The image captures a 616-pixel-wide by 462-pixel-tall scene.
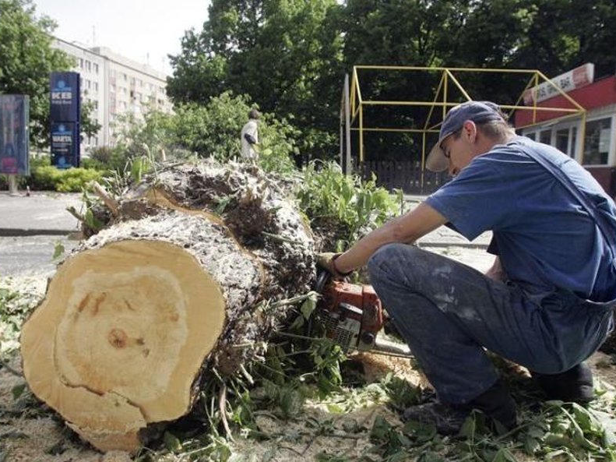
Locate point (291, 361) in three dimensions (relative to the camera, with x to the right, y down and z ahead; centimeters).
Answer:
(-8, 61, 258)

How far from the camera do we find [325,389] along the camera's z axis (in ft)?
8.06

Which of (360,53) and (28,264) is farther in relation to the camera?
(360,53)

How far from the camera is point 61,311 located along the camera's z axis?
188 cm

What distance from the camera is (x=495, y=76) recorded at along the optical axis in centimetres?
2710

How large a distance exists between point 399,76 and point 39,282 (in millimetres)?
25023

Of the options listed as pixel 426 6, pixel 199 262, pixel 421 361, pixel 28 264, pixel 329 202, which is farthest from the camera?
pixel 426 6

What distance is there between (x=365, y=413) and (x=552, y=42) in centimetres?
2683

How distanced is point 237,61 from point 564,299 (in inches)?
1230

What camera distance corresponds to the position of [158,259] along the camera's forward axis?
6.02 ft

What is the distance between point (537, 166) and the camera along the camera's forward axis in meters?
1.92

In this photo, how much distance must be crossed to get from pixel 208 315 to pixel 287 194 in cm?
129

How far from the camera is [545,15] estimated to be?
24.8 metres

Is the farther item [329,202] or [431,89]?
[431,89]

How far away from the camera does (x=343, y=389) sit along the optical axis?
2518mm

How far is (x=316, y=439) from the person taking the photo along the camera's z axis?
6.91 feet

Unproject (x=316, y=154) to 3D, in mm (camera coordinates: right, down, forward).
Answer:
(450, -3962, 28638)

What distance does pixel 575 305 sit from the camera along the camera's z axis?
1.91 metres

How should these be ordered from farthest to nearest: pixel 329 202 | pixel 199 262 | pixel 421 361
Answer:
pixel 329 202 → pixel 421 361 → pixel 199 262

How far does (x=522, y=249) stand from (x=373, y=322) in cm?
78

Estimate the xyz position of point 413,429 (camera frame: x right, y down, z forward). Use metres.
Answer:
(0.40, 0.76, 2.09)

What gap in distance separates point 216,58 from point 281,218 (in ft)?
99.1

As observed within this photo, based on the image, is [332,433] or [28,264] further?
[28,264]
